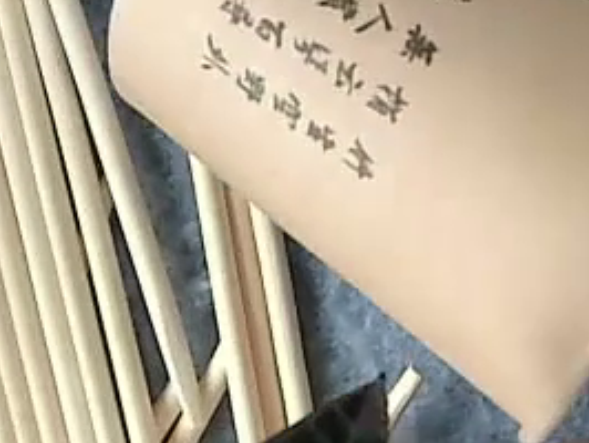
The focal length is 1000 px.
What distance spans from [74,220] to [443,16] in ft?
0.36

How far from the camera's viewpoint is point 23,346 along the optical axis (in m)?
0.22

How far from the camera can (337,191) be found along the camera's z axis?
5.54 inches

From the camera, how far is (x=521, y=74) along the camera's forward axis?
126 millimetres

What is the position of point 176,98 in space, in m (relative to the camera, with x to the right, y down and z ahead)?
(-0.018, -0.019, 0.157)

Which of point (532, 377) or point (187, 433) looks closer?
point (532, 377)

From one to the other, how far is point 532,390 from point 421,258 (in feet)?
0.08

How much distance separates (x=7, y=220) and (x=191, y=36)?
8.3 cm

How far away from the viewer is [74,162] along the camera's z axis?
0.686 ft

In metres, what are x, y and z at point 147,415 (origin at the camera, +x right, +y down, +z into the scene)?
(-0.030, 0.040, 0.213)

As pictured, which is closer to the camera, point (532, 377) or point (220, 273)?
point (532, 377)

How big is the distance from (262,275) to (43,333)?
0.162ft

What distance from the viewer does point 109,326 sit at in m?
0.21

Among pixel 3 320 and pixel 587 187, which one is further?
pixel 3 320

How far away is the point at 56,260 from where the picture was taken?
0.21 meters

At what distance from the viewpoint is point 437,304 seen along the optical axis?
135mm

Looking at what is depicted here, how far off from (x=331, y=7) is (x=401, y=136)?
2.1 cm

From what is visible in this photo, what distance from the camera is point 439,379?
0.654ft

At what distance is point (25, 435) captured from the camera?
0.22 m

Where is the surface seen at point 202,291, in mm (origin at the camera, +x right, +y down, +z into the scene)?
(-19, 14, 211)

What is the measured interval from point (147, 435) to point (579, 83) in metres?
0.13
